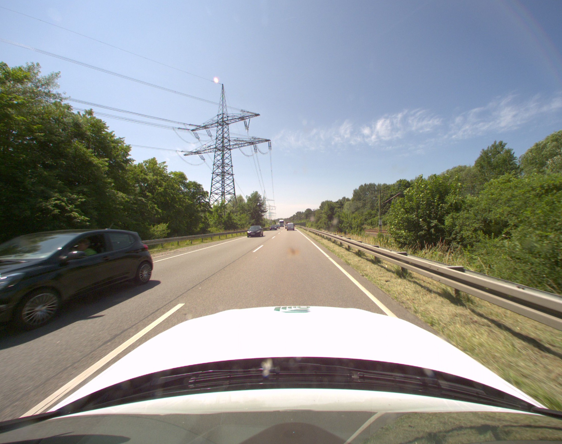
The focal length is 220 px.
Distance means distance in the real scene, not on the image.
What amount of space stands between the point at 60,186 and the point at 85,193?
3.77 feet

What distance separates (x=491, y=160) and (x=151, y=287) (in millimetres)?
61002

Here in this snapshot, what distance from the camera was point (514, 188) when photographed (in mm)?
7857

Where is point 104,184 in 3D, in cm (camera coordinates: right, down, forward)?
(-1260, -261, 1633)

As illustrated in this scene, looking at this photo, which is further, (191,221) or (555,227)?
(191,221)

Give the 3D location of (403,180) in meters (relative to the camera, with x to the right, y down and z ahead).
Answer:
(39.34, -13.04, 69.48)

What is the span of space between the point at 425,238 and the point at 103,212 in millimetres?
19625

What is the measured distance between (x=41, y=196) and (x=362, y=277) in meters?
16.3

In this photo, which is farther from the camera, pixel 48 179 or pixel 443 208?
pixel 48 179

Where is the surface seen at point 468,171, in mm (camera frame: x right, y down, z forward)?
(46988, -12409, 53853)

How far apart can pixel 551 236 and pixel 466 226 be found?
4.41 m

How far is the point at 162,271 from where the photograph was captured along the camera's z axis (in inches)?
267

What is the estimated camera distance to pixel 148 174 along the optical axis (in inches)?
1076

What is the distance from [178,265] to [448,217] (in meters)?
11.8

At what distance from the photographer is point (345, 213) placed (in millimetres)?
37020

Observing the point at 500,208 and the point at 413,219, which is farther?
the point at 413,219

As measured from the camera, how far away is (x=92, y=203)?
16.6 m

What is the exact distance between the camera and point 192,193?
33.9 meters

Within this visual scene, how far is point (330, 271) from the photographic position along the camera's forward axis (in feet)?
22.6

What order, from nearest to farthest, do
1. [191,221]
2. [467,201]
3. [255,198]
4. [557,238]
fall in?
[557,238], [467,201], [191,221], [255,198]

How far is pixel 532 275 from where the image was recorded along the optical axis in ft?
13.5

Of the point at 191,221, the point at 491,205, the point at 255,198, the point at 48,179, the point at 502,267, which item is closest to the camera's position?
the point at 502,267

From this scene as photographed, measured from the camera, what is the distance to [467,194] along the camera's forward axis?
11.4 meters
